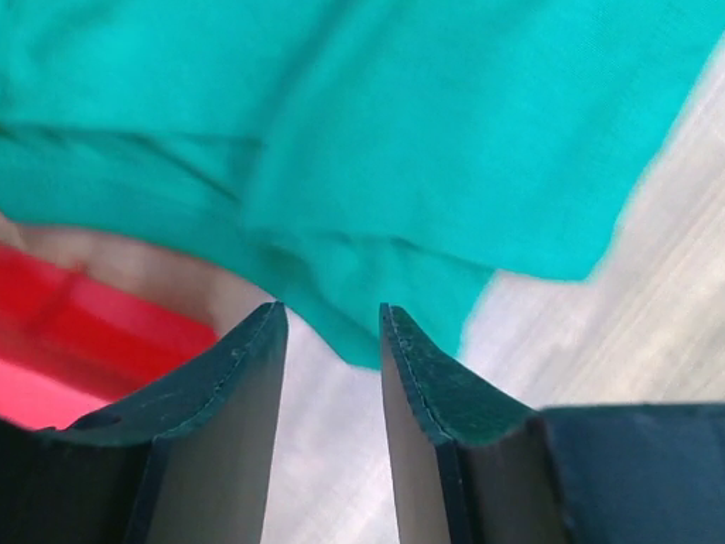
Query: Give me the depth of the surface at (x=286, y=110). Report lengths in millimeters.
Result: 183 mm
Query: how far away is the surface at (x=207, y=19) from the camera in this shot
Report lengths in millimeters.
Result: 169 mm
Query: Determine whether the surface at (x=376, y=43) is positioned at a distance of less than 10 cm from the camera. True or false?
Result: False
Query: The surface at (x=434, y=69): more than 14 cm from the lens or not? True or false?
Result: True
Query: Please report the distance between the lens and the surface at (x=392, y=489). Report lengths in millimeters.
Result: 272 mm
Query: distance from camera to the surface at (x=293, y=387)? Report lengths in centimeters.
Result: 24.0 cm
